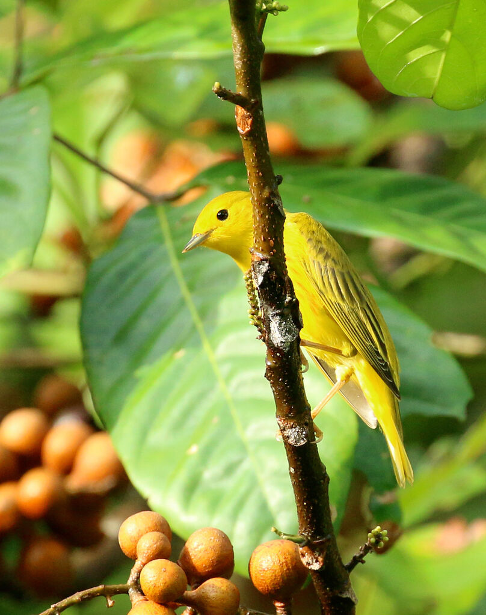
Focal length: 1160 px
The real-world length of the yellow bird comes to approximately 11.8 cm.
